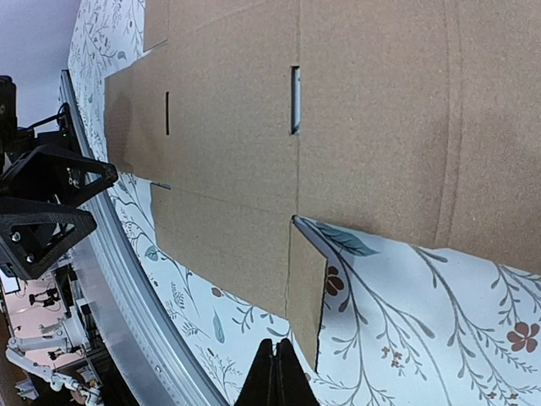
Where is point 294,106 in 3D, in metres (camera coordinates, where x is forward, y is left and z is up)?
(0.118, -0.010, 0.040)

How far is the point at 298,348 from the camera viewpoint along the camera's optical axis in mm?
143

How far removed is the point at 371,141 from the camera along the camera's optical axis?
0.101 meters

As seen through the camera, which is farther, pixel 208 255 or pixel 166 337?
pixel 166 337

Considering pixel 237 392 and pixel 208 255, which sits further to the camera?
pixel 237 392

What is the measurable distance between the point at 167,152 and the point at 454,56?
178 millimetres

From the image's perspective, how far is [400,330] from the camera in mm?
104

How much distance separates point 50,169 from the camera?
0.202 m

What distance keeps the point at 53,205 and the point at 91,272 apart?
0.428m

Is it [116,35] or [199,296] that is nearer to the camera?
[199,296]

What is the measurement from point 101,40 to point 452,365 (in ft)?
1.425

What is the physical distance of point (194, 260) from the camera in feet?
0.639

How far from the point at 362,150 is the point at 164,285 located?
214 mm

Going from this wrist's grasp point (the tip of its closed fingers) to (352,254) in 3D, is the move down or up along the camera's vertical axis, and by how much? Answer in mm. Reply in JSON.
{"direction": "up", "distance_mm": 31}

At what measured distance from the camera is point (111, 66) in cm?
25.5

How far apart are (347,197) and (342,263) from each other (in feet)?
0.094

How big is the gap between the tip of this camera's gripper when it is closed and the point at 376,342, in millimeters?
50

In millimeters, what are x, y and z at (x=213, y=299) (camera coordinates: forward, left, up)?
(191, 41, -69)

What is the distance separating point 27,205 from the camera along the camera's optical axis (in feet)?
0.476

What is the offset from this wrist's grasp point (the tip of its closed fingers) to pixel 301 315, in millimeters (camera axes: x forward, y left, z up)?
(30, -12, 2)

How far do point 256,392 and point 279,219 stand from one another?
0.084 meters

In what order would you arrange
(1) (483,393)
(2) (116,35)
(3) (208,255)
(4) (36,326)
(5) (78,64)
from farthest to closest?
(4) (36,326)
(5) (78,64)
(2) (116,35)
(3) (208,255)
(1) (483,393)

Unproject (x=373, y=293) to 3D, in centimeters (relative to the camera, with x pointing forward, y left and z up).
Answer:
(11.0, -4.2, -3.8)

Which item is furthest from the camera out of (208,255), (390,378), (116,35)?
(116,35)

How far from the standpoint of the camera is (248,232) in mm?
150

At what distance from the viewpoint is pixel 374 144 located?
100 mm

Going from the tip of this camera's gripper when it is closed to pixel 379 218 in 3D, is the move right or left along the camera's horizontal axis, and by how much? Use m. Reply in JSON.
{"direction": "right", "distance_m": 0.040}
